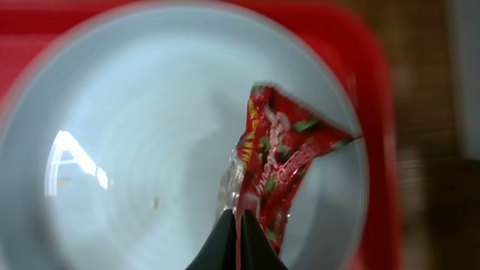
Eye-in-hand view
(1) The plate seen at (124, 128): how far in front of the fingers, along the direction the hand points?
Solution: Approx. 4.6 centimeters.
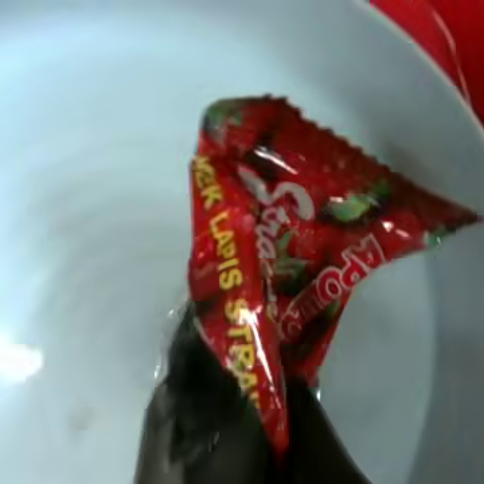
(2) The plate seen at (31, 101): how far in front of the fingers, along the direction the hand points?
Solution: Approx. 3.3 centimeters.
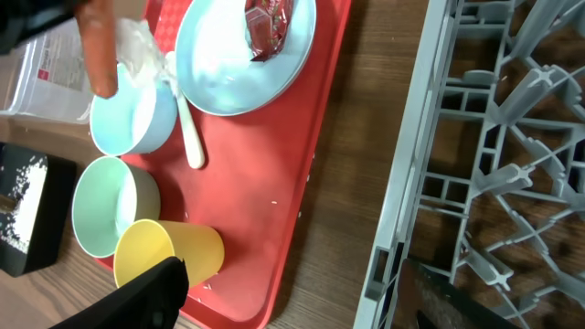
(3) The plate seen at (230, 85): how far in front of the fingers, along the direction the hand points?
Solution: Approx. 28.1 centimeters.
